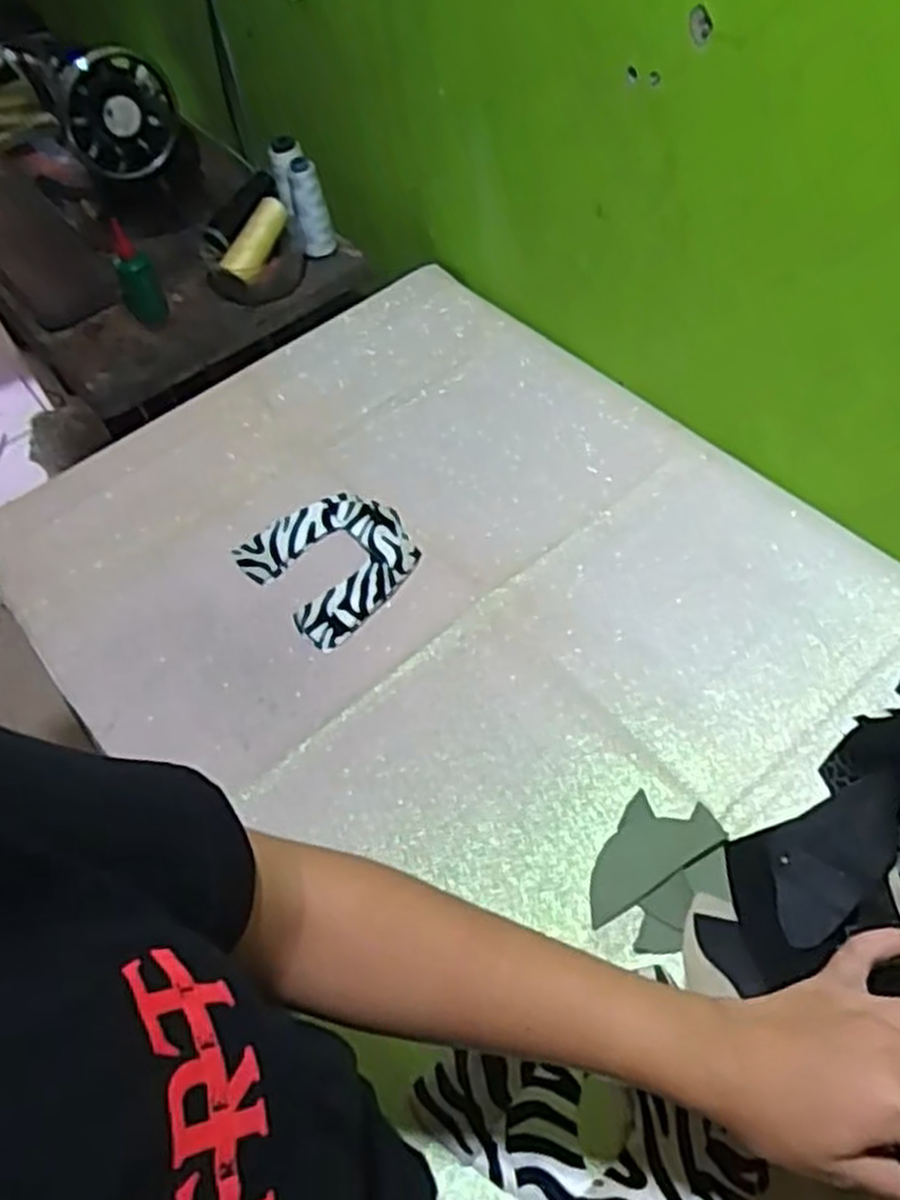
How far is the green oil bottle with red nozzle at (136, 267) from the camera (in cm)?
102.0
